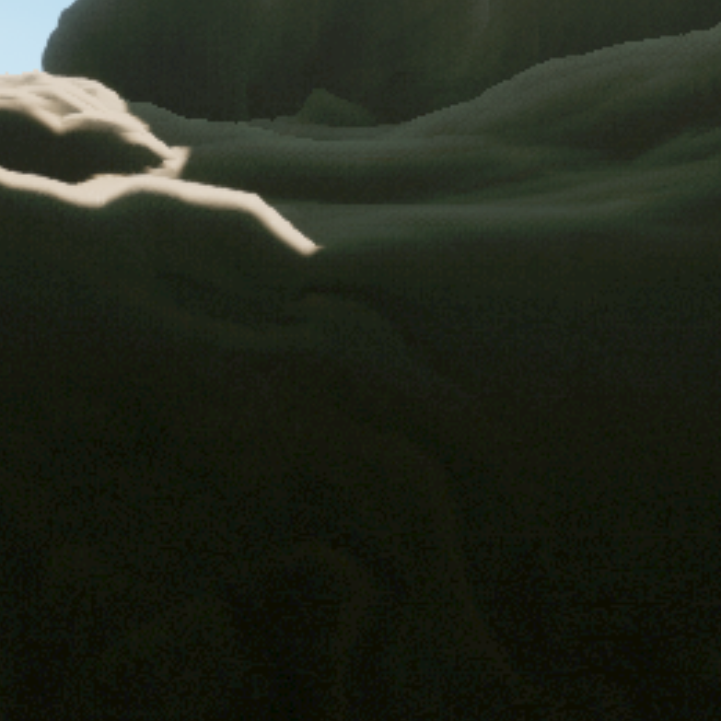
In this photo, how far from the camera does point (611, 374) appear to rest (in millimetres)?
8282

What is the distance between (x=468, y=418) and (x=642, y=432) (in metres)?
1.70

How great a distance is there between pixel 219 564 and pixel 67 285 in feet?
12.4

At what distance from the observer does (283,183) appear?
12501mm

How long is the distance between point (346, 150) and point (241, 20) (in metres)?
18.0

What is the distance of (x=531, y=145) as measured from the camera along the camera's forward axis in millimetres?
12806

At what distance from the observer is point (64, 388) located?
967 centimetres

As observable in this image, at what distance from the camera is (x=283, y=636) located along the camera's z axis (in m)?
11.4

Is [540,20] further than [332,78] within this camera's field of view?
No

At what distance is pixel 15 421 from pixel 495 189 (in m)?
6.51

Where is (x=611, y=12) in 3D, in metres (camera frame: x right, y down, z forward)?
(6.12, -8.60, 21.39)

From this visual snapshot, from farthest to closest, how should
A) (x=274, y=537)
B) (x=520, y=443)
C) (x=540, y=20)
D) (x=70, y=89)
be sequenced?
(x=540, y=20), (x=70, y=89), (x=274, y=537), (x=520, y=443)

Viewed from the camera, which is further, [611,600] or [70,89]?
[70,89]

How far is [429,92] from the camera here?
79.6 ft

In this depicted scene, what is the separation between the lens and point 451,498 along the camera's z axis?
9849mm

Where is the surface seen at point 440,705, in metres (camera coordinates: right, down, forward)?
(0.85, 3.81, 10.55)

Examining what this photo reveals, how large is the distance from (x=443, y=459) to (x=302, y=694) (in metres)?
3.81

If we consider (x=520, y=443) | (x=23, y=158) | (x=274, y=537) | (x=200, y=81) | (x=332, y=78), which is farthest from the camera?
(x=200, y=81)

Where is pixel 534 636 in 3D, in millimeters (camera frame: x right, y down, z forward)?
(1756, 2793, 9699)

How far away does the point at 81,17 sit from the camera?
2845 centimetres

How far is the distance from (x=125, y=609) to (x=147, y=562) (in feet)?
1.85

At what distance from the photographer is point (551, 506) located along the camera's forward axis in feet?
30.3
